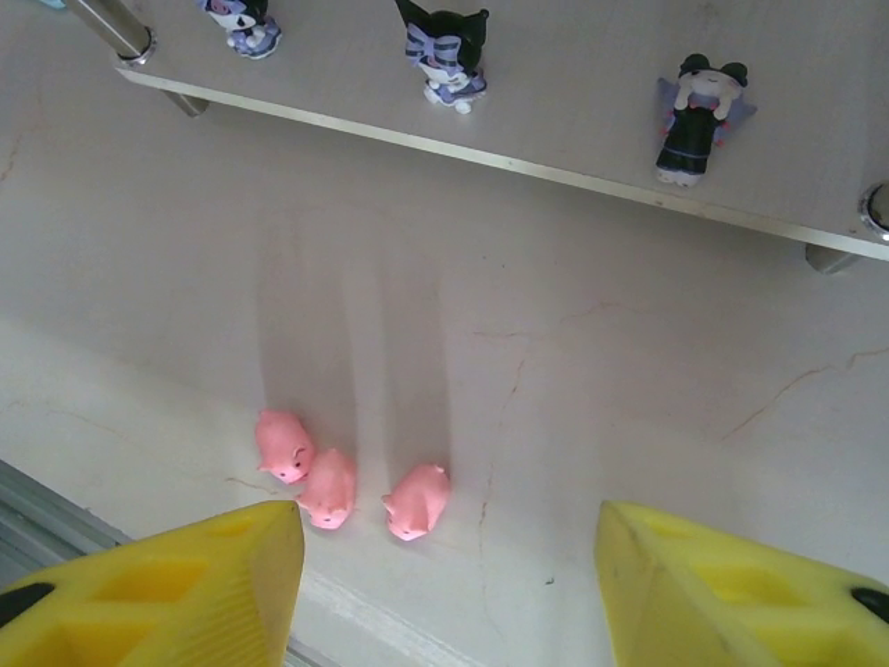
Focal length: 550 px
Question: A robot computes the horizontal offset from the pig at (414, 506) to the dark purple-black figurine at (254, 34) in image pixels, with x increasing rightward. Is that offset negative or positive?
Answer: Negative

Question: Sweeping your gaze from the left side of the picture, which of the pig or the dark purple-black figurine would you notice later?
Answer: The pig

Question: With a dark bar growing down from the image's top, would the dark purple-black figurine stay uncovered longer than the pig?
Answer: No

